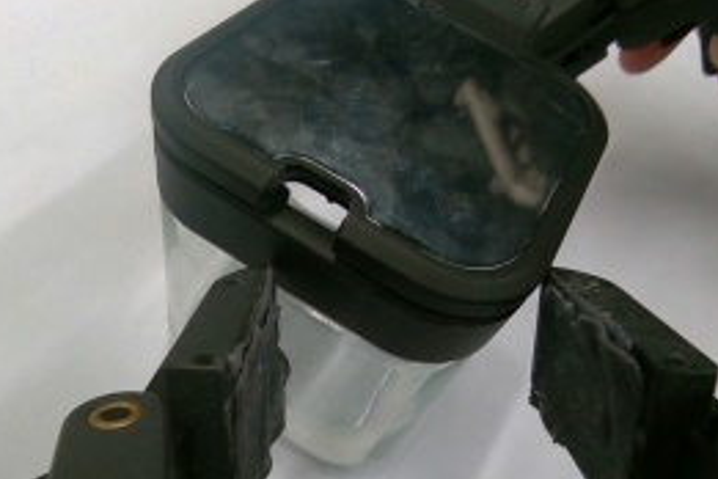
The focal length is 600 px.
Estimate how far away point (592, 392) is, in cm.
8.4
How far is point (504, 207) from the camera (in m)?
0.11
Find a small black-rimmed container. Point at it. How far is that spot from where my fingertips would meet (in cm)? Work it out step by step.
Where the fingertips would meet: pixel (402, 313), depth: about 11.2 cm
Small black-rimmed container: pixel (342, 100), depth: about 11.4 cm
Forward = object depth - fingertip depth = 11.4 - 11.2 = 0.2 cm
Right of the fingertips: about -1.1 cm
Down from the fingertips: about -4.1 cm
Total distance = sqrt(forward^2 + right^2 + down^2) = sqrt(0.2^2 + (-1.1)^2 + (-4.1)^2) = 4.2 cm
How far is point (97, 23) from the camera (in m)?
0.24
